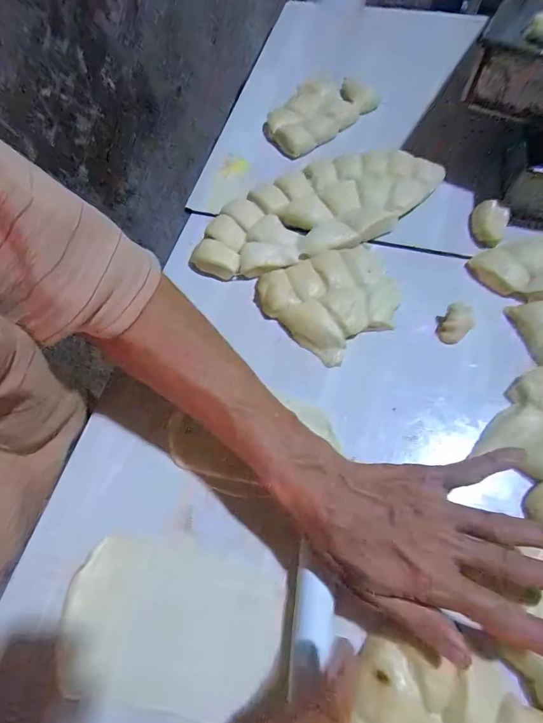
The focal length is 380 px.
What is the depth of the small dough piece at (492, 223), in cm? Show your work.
Endpoints: (489, 199), (489, 248)
Real size: about 5.1 cm
Apparent size = 248 - 199 = 49 px
Depth = focal length * real size / apparent size = 380 * 5.1 / 49 = 39.6 cm
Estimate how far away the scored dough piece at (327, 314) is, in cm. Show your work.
Endpoints: (284, 330), (381, 262)
Real size: about 11.4 cm
Apparent size = sqrt((381 - 284)^2 + (330 - 262)^2) = 118 px
Depth = focal length * real size / apparent size = 380 * 11.4 / 118 = 36.7 cm
